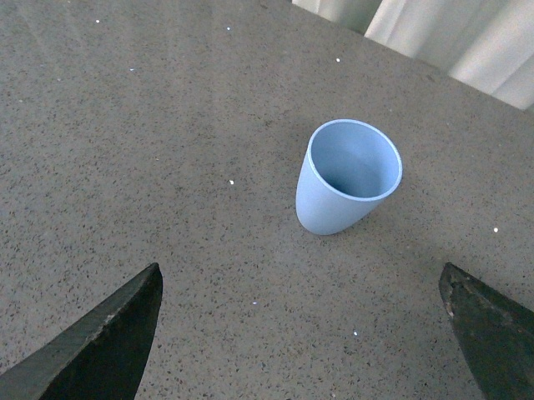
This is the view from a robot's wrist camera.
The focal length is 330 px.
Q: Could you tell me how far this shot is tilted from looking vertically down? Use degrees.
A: 32 degrees
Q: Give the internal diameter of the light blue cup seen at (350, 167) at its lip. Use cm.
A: 7.5 cm
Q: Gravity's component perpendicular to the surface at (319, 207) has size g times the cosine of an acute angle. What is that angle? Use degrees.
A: 81 degrees
